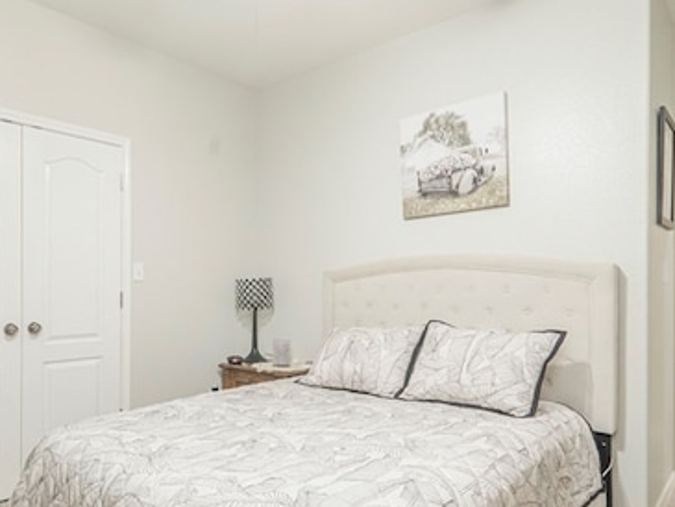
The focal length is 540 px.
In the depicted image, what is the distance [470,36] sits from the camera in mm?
3269

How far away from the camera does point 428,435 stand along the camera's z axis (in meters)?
1.92

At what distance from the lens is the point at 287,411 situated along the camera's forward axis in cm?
225

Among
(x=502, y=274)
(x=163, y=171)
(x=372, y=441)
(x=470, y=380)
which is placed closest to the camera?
(x=372, y=441)

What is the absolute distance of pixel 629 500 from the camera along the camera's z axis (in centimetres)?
262

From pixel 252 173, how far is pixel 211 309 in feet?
3.76

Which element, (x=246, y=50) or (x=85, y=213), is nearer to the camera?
(x=85, y=213)

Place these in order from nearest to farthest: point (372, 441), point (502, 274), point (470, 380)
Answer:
point (372, 441)
point (470, 380)
point (502, 274)

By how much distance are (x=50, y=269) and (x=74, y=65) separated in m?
1.19

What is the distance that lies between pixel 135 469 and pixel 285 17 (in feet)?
8.75

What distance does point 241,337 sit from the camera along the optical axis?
13.2ft

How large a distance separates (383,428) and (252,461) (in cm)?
64

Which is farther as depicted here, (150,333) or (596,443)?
(150,333)

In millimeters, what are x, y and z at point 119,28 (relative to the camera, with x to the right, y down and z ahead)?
(-1323, -1346, 3193)

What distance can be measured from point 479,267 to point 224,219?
73.3 inches

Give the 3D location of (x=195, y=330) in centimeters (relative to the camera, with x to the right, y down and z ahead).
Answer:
(-101, 54, 365)

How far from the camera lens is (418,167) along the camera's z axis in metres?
3.36

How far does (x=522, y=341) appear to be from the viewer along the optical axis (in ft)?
8.29

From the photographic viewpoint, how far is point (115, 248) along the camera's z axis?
316 cm

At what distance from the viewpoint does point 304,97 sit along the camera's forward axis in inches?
157

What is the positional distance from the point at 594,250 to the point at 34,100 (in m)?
3.00

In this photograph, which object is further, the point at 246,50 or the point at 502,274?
the point at 246,50

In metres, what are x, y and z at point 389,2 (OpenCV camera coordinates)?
(0.26, -1.36, 3.13)
